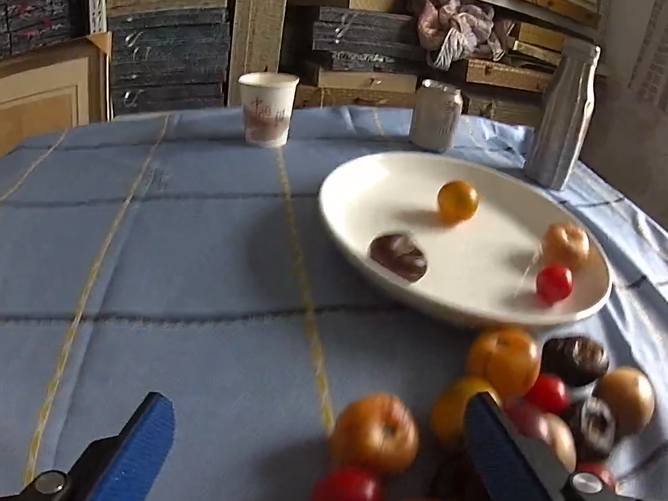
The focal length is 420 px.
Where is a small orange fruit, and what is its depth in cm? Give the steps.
Pixel: (457, 202)
Opposite edges: (451, 181), (464, 221)
Size in the image = √((464 - 451)² + (221 - 181)²) = 42 px
Actual size ≈ 3.8 cm
Distance from the camera = focal length · actual size / size in the image = 420 · 3.8 / 42 = 38.0 cm
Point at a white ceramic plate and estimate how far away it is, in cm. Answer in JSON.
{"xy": [483, 262], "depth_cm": 32.4}
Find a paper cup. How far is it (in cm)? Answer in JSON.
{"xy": [265, 92], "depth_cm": 44.2}
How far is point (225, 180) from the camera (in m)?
0.411
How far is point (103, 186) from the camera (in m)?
0.389
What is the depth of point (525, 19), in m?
1.197
